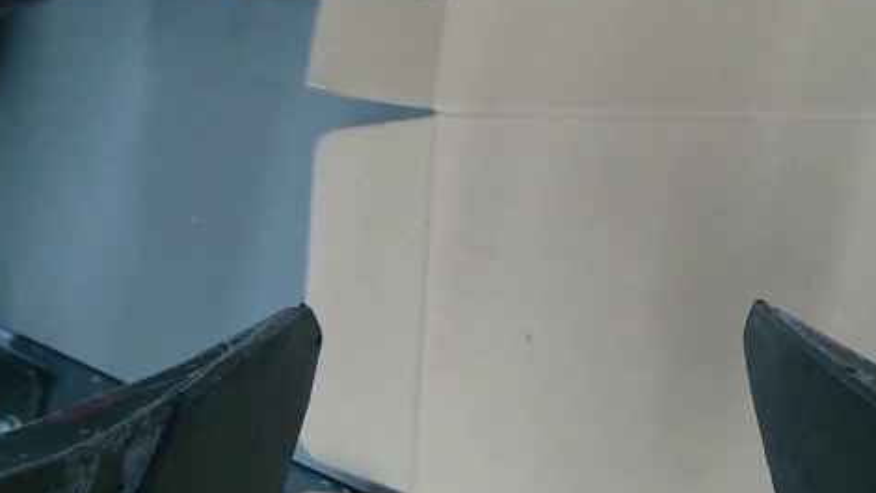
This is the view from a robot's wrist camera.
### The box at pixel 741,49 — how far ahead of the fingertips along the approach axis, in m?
approximately 0.160 m

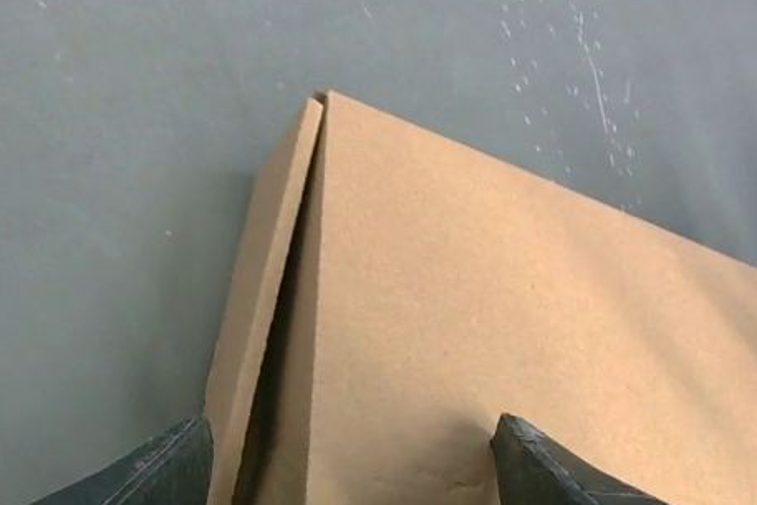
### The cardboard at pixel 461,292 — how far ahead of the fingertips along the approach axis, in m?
approximately 0.041 m

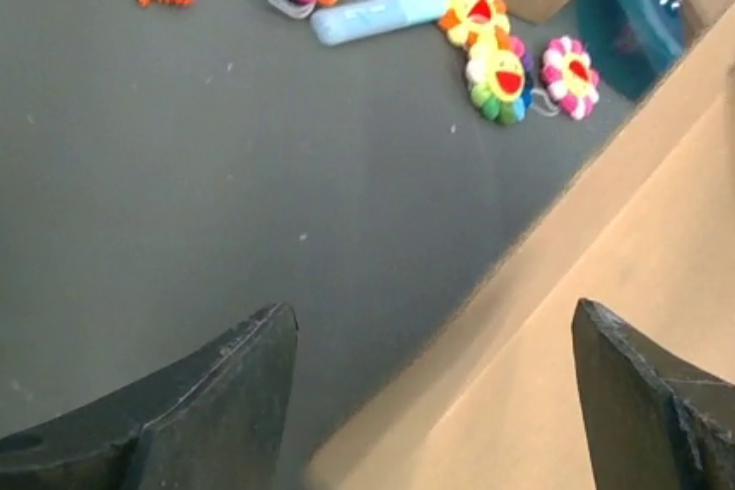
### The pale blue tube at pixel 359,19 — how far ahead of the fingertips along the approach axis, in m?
approximately 0.307 m

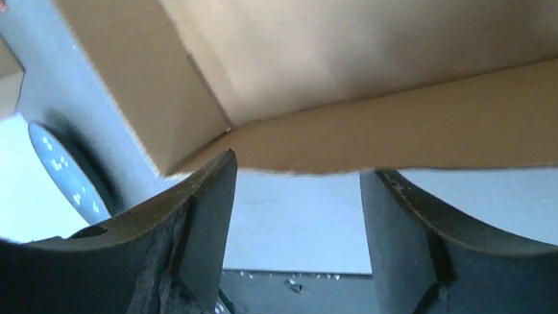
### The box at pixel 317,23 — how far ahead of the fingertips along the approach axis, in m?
approximately 0.069 m

